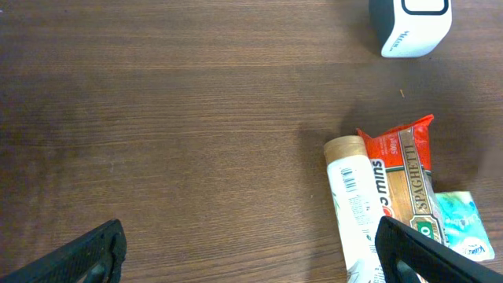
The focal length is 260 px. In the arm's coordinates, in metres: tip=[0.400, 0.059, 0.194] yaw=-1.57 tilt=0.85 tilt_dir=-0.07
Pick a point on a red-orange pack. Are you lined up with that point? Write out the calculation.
Red-orange pack: at (398, 148)
Where the gripper would land if it went straight down: (235, 241)
Error right in the picture ≈ 0.184 m
Error up in the picture ≈ 0.100 m
Picture right, in the arm's axes = (cos(yaw), sin(yaw)) = (cos(-1.57), sin(-1.57)) = (0.001, -1.000)
Picture up, in the arm's axes = (-sin(yaw), cos(yaw)) = (1.000, 0.001)
Move = error right × picture right + error up × picture up = 0.184 × (0.001, -1.000) + 0.100 × (1.000, 0.001) = (0.100, -0.184) m
Target = tip + move = (0.400, 0.059) + (0.100, -0.184) = (0.500, -0.125) m
Length of the move = √(0.100² + (-0.184)²) = 0.209 m
Lined up (within 0.02 m)? 0.209 ≥ 0.02, so no
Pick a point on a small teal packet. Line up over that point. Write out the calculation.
Small teal packet: at (465, 231)
Where the gripper would land if it went straight down: (235, 241)
Error right in the picture ≈ 0.257 m
Error up in the picture ≈ 0.012 m
Picture right, in the arm's axes = (cos(yaw), sin(yaw)) = (cos(-1.57), sin(-1.57)) = (0.001, -1.000)
Picture up, in the arm's axes = (-sin(yaw), cos(yaw)) = (1.000, 0.001)
Move = error right × picture right + error up × picture up = 0.257 × (0.001, -1.000) + 0.012 × (1.000, 0.001) = (0.012, -0.257) m
Target = tip + move = (0.400, 0.059) + (0.012, -0.257) = (0.412, -0.198) m
Length of the move = √(0.012² + (-0.257)²) = 0.257 m
Lined up already (within 0.02 m)? 0.257 ≥ 0.02, so no
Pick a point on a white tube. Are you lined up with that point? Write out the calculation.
White tube: at (358, 209)
Where the gripper would land if it went straight down: (235, 241)
Error right in the picture ≈ 0.129 m
Error up in the picture ≈ 0.032 m
Picture right, in the arm's axes = (cos(yaw), sin(yaw)) = (cos(-1.57), sin(-1.57)) = (0.001, -1.000)
Picture up, in the arm's axes = (-sin(yaw), cos(yaw)) = (1.000, 0.001)
Move = error right × picture right + error up × picture up = 0.129 × (0.001, -1.000) + 0.032 × (1.000, 0.001) = (0.032, -0.129) m
Target = tip + move = (0.400, 0.059) + (0.032, -0.129) = (0.432, -0.070) m
Length of the move = √(0.032² + (-0.129)²) = 0.133 m
Lined up (within 0.02 m)? 0.133 ≥ 0.02, so no
